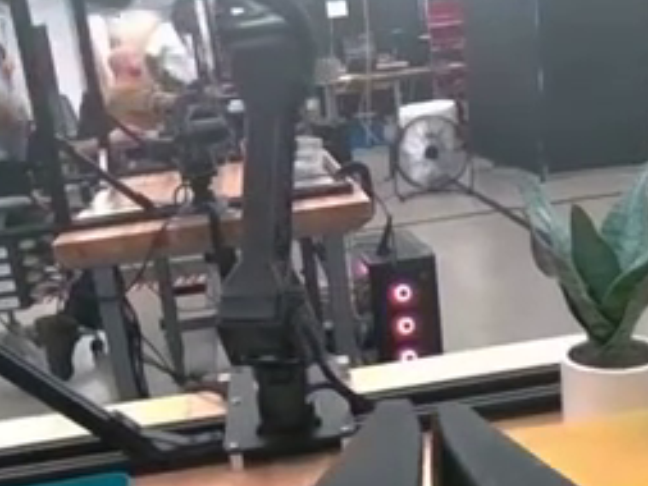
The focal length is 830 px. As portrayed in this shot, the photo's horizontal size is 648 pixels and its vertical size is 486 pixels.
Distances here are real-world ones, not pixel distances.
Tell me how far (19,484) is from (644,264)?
61.1cm

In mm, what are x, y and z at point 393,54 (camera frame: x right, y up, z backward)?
(418, 1120, -5033)

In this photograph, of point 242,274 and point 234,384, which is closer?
point 242,274

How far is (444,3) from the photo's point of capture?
4.982m

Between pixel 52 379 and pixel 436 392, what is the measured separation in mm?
382

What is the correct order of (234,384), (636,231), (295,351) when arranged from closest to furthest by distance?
(636,231)
(295,351)
(234,384)

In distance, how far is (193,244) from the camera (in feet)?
6.751

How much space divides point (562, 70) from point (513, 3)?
486mm

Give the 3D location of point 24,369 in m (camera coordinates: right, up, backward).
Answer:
(-0.278, -0.118, -0.761)

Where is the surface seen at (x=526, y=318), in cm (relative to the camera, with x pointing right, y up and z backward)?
(81.9, -30.7, -329.5)

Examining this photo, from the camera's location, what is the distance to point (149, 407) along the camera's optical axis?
92.4 cm

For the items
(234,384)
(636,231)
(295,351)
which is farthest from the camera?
(234,384)

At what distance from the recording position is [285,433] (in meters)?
0.784

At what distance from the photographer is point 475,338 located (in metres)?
3.126

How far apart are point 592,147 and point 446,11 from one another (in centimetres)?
119.7

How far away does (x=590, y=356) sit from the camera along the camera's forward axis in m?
0.736

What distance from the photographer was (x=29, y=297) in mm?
2168

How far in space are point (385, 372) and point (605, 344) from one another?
0.293 metres

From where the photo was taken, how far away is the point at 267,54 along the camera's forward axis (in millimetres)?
758

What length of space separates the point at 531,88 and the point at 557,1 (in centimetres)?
50.7

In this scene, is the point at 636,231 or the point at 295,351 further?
the point at 295,351

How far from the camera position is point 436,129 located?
514.7 centimetres
